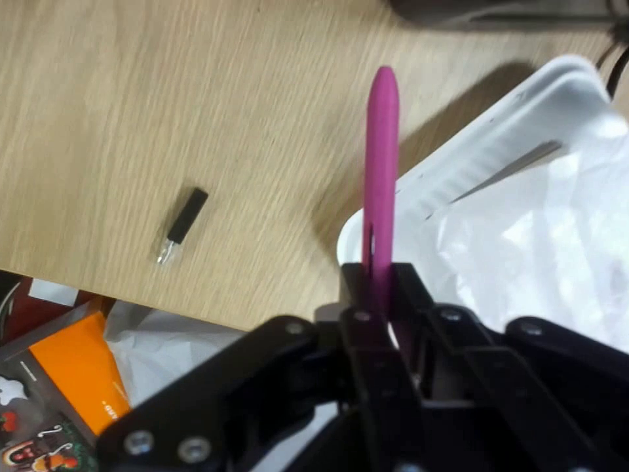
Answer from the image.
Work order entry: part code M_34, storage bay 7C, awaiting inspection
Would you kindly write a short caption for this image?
A robotic gripper holds up a slim object above a wooden tabletop beside a white tray.
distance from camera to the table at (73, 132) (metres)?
about 0.303 m
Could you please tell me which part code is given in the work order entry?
The part code given is M_34.
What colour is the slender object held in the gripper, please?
Magenta, or pinkish purple
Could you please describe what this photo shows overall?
The photo looks down on a light wooden surface, with a black mechanical gripper reaching in from the bottom and holding a slender, pen-like object. A white plastic tray or basket with crumpled white material in it is on the right, and a small dark stub with a clear end lies on the left. Colourful packaging is partly visible in the lower left corner.
